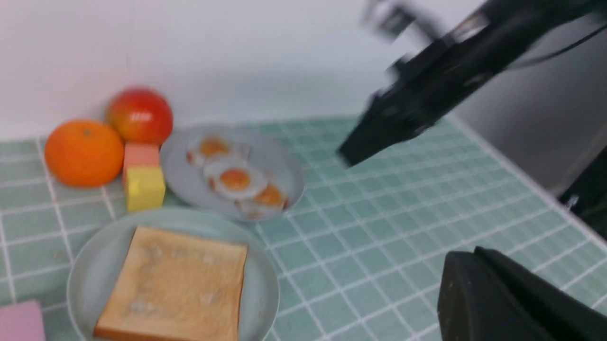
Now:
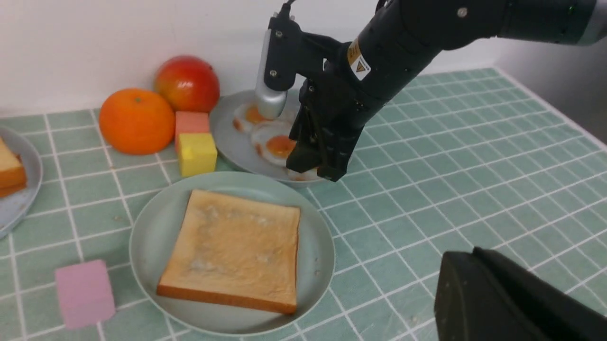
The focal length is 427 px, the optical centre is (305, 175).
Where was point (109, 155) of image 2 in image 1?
[53, 188]
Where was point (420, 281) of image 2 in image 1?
[362, 320]
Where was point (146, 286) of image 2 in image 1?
[82, 328]
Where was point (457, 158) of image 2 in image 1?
[402, 198]
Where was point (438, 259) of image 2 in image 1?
[380, 298]
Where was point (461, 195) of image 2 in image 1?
[403, 235]
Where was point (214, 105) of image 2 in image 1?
[166, 138]
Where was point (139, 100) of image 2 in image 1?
[87, 133]
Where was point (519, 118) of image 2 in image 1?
[459, 161]
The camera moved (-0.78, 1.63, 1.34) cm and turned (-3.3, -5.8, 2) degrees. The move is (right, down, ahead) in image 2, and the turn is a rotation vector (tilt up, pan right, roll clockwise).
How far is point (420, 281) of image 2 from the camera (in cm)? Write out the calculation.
In image 1: (362, 320)
Lens distortion: small
Corrected for the turn = (362, 320) rotated by (3.3, 5.8, -2) degrees = (410, 293)
Shift in y = 293 − 281 = 12 px
Pixels from centre = 293 − 175 = 118 px
Depth = (focal length × move down − pixels from centre × move ahead) / shift = (427 × 1.63 − 118 × 1.34) / 12 = (696.01 − 158.12) / 12 = 537.89 / 12 = 44.8 cm
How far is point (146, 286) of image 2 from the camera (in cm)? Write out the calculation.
In image 1: (82, 328)
Lens distortion: small
Corrected for the turn = (82, 328) rotated by (3.3, 5.8, -2) degrees = (143, 301)
Shift in y = 301 − 286 = 15 px
Pixels from centre = 301 − 175 = 126 px
Depth = (focal length × move down − pixels from centre × move ahead) / shift = (427 × 1.63 − 126 × 1.34) / 15 = (696.01 − 168.84) / 15 = 527.17 / 15 = 35.1 cm
